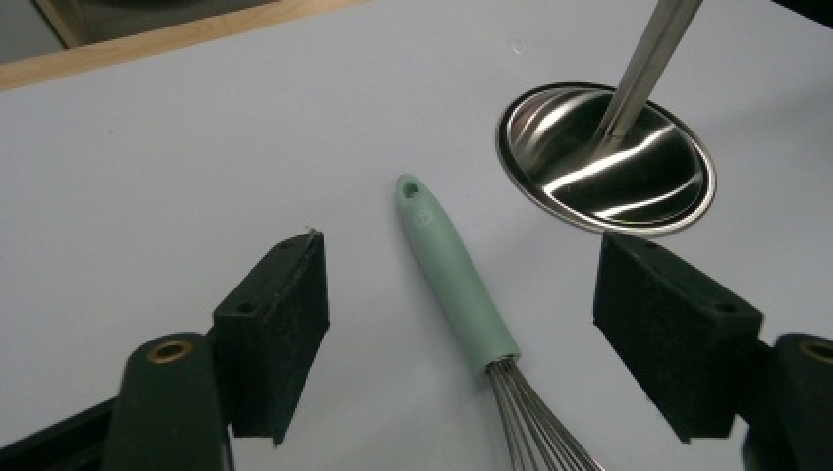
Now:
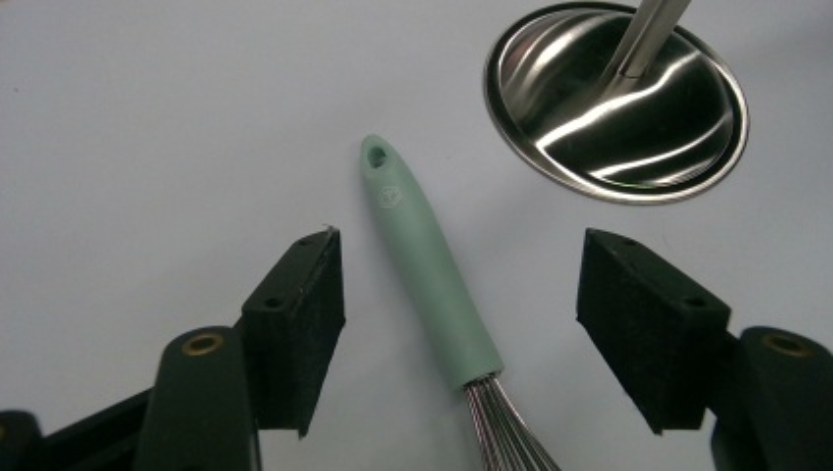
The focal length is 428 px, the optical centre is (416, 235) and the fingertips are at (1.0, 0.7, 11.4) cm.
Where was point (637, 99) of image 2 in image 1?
[626, 156]
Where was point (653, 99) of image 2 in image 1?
[638, 156]
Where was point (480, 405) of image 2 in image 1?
[504, 388]
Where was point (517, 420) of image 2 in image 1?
[544, 407]
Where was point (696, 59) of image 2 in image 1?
[670, 129]
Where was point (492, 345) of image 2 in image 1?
[508, 332]
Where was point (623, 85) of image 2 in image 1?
[611, 143]
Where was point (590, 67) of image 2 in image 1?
[584, 130]
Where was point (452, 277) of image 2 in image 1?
[475, 280]
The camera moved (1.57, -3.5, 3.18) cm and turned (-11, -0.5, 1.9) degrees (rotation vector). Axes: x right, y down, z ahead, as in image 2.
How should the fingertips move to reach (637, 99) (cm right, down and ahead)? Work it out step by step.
Match in image 1: (626, 156)
Lens distortion: small
Corrected for the turn = (626, 156) rotated by (11, 0.5, -1.9) degrees = (639, 59)
Parallax in y = 59 − 99 = -40 px
Pixels from centre = 59 − 235 = -176 px
Depth = (focal length × move down − pixels from centre × move ahead) ÷ parallax = (428 × (-3.5) − (-176) × 3.18) ÷ (-40) = (-1498 − (-559.68)) ÷ (-40) = -938.32 ÷ (-40) = 23.5 cm
Right of the camera = (x − centre x) × depth ÷ focal length = (637 − 416) × 23.5 ÷ 428 = 12.1 cm
Down from the camera = (y − centre y) × depth ÷ focal length = (99 − 235) × 23.5 ÷ 428 = -7.5 cm
Offset = (right, down, depth) − fingertips = (12.1, -7.5, 23.5) − (1.0, 0.7, 11.4) = (11.1, -8.2, 12.1) cm
Between the fingers? no
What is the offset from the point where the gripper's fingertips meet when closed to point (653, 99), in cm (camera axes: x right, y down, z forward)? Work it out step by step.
Match in image 1: (638, 156)
Lens distortion: small
Corrected for the turn = (638, 156) rotated by (11, 0.5, -1.9) degrees = (652, 58)
Parallax in y = 58 − 99 = -41 px
Pixels from centre = 58 − 235 = -177 px
Depth = (focal length × move down − pixels from centre × move ahead) ÷ parallax = (428 × (-3.5) − (-177) × 3.18) ÷ (-41) = (-1498 − (-562.86)) ÷ (-41) = -935.14 ÷ (-41) = 22.8 cm
Right of the camera ≈ 12.7 cm
Down from the camera ≈ -7.4 cm
Offset = (right, down, depth) − fingertips = (12.7, -7.4, 22.8) − (1.0, 0.7, 11.4) = (11.7, -8.1, 11.4) cm
Between the fingers? no
